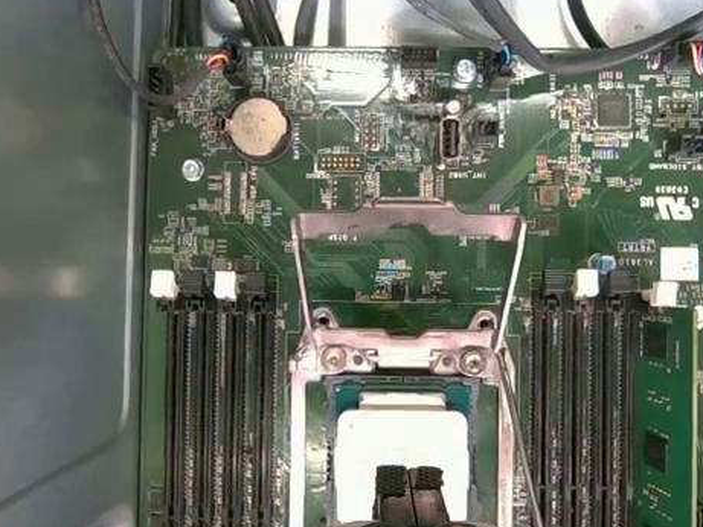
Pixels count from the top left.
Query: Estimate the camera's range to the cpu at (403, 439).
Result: It's roughly 196mm from the lens.
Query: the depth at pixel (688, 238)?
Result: That's 201mm.
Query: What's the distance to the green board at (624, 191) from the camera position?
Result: About 203mm.
